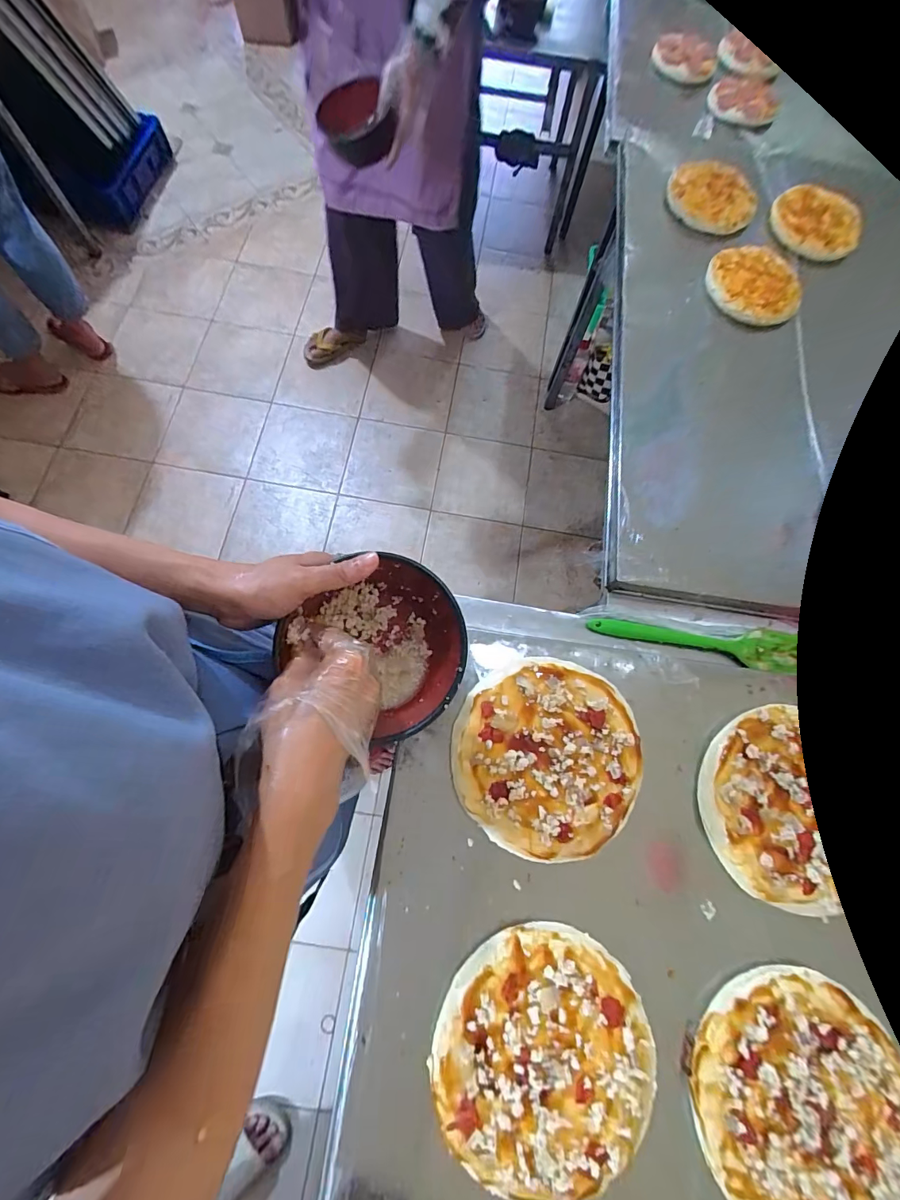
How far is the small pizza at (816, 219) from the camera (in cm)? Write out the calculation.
Edges: (768, 223), (862, 223)
True size ≈ 15.4 cm
Apparent size = 862 - 768 = 94 px
Focal length ≈ 440 px
Distance from the camera = focal length * true size / apparent size = 440 * 15.4 / 94 = 72.1 cm
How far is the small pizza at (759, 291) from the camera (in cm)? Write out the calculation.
Edges: (705, 286), (802, 286)
True size ≈ 14.9 cm
Apparent size = 802 - 705 = 97 px
Distance from the camera = focal length * true size / apparent size = 440 * 14.9 / 97 = 67.6 cm
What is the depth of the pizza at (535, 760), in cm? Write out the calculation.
Edges: (546, 659), (546, 863)
True size ≈ 21.6 cm
Apparent size = 863 - 659 = 204 px
Distance from the camera = focal length * true size / apparent size = 440 * 21.6 / 204 = 46.6 cm
